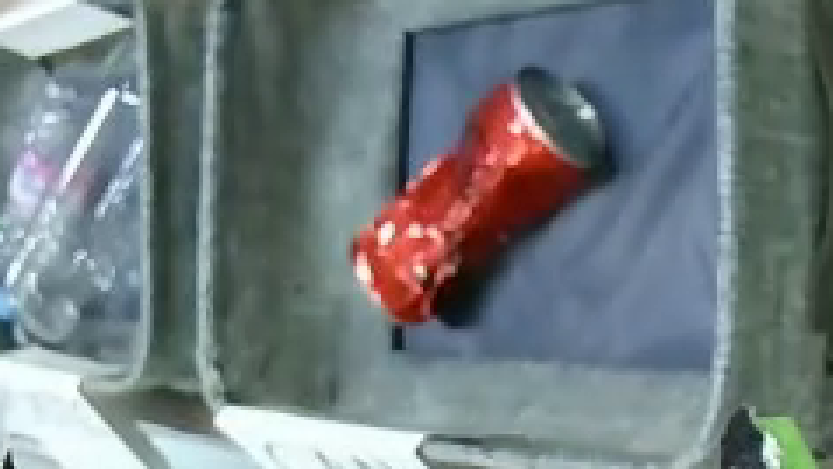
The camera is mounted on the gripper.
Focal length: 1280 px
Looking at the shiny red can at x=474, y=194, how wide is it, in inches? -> 2.0 in wide.
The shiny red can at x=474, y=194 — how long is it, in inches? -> My estimate is 5.2 in.
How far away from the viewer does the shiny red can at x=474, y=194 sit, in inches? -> Looks like 21.4 in.
